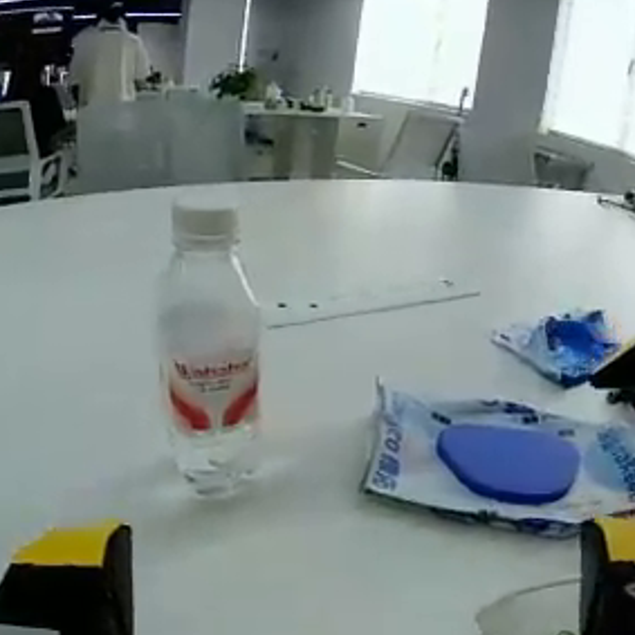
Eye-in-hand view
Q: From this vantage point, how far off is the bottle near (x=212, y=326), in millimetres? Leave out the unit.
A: 209
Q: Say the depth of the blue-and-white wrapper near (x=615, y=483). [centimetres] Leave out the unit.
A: 28.6
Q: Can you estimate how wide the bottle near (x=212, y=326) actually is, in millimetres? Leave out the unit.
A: 48
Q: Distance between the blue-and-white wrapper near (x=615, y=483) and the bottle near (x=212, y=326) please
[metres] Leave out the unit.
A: 0.284
